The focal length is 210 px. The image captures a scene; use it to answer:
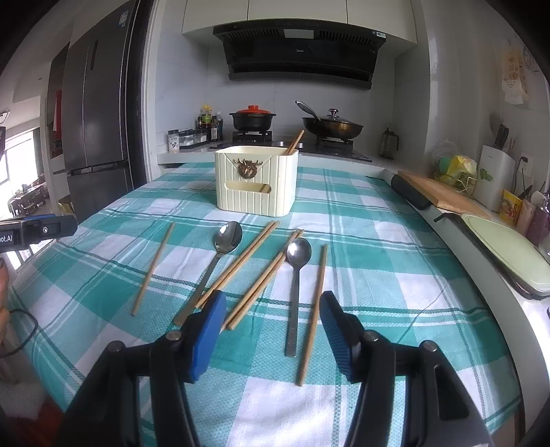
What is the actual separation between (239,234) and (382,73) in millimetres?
1439

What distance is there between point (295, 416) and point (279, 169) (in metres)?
0.369

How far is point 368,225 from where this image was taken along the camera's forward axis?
1.342ft

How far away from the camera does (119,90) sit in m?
0.645

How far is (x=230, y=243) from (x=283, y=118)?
1197 millimetres

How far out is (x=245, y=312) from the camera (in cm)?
21.7

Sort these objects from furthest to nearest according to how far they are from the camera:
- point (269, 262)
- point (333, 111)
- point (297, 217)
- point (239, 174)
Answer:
1. point (333, 111)
2. point (297, 217)
3. point (239, 174)
4. point (269, 262)

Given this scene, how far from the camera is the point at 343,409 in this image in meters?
0.124

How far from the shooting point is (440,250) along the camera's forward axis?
332mm

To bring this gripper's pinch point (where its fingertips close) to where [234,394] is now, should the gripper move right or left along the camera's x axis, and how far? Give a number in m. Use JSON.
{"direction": "left", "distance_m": 0.032}

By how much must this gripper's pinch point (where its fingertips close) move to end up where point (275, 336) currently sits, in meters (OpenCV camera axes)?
(0.003, 0.062, 0.066)

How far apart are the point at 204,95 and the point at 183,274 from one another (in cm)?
139.9

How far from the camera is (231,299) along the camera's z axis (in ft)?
0.777

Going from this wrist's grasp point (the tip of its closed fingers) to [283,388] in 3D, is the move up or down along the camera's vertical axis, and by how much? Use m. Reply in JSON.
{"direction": "down", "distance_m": 0.091}

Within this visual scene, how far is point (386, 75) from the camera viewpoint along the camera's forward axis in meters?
0.916

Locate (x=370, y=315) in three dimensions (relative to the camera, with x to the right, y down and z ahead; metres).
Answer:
(0.115, 0.091, 0.215)

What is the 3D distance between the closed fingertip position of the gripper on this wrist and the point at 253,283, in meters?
0.136

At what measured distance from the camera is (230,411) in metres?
0.124

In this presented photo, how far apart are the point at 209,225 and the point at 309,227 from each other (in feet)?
0.616

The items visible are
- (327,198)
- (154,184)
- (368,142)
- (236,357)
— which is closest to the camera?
(236,357)

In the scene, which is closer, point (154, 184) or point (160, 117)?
point (154, 184)

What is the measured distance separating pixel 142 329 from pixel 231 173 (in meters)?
0.321

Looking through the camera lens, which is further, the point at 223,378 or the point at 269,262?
the point at 269,262

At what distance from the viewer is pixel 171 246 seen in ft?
1.066

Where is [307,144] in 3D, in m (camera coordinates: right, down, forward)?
(0.199, -0.523, 1.088)

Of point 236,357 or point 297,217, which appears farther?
point 297,217

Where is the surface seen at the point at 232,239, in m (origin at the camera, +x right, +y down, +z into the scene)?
(-0.061, 0.002, 0.325)
